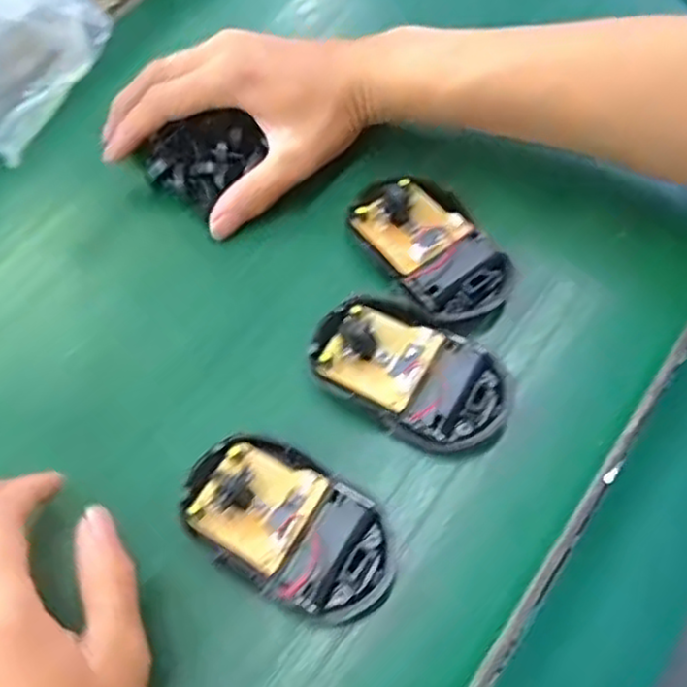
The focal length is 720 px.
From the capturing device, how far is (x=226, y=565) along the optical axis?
306 mm

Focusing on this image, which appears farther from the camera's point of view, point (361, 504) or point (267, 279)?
point (267, 279)

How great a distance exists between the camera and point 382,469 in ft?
1.08

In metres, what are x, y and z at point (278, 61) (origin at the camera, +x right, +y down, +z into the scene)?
(-0.033, -0.145, 0.370)

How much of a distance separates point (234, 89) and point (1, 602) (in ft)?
0.85

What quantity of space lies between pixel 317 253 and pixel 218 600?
0.18 meters

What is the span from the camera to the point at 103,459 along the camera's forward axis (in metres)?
0.35

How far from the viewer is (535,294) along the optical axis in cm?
36.4

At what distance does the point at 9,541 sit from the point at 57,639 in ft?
0.13

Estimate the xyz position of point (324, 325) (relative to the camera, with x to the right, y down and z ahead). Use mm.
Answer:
(-9, -9, 353)

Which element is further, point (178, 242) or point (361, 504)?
point (178, 242)

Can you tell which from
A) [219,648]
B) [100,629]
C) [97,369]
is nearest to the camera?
[100,629]

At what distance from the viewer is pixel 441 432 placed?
1.052 feet

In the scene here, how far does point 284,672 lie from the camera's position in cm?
29.8

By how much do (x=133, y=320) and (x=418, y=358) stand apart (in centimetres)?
16.1

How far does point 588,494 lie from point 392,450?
90mm

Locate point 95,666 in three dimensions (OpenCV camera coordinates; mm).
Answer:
(-86, 112, 249)

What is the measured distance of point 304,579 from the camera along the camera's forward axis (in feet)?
0.96

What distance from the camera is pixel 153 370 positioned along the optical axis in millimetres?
376

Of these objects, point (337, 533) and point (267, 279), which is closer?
point (337, 533)

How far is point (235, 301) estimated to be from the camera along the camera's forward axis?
1.253 ft

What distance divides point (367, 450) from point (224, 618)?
95mm

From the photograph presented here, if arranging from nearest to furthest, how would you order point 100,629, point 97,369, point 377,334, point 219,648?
point 100,629 < point 219,648 < point 377,334 < point 97,369
